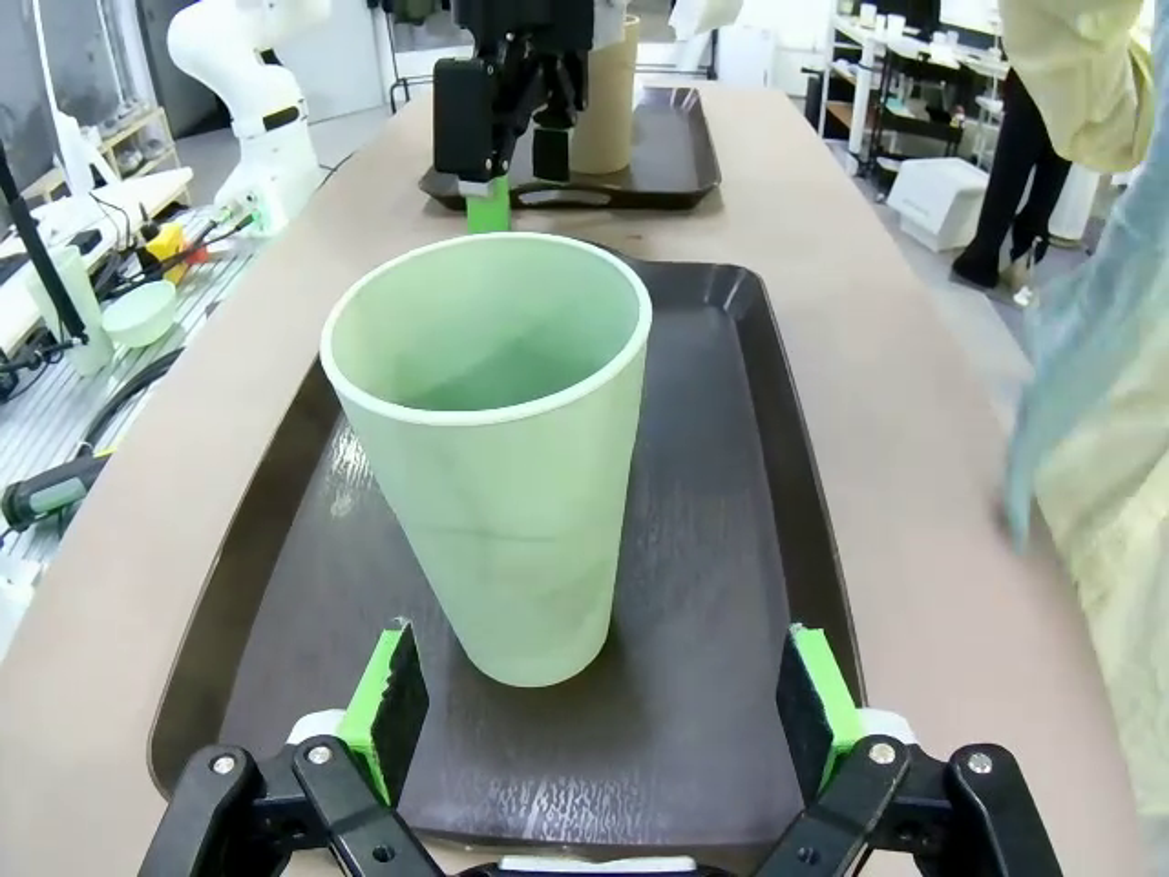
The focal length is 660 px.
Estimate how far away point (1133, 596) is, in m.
0.25
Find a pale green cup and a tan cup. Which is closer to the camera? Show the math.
Pale green cup: at (484, 357), depth ~ 21.8 cm
Tan cup: at (603, 137), depth ~ 59.8 cm
Compare the depths: 21.8 < 59.8
Closer to the camera: pale green cup
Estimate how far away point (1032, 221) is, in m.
1.93
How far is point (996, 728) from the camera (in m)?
0.23
